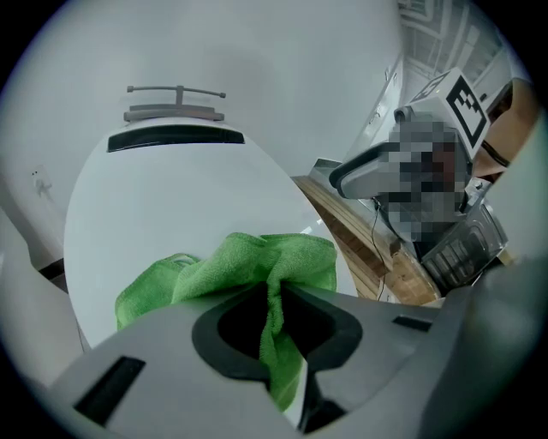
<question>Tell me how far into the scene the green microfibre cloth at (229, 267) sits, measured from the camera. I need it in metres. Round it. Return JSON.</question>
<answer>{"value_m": 0.09}</answer>
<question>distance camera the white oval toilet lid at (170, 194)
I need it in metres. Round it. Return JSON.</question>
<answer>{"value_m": 0.14}</answer>
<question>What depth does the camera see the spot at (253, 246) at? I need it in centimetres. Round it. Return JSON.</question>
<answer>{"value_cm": 11}</answer>
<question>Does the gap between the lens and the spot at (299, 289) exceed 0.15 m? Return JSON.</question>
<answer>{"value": false}</answer>
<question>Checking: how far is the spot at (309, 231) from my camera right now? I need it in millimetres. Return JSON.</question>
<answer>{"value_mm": 214}</answer>
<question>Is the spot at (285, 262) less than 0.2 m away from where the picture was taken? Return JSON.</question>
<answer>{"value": true}</answer>
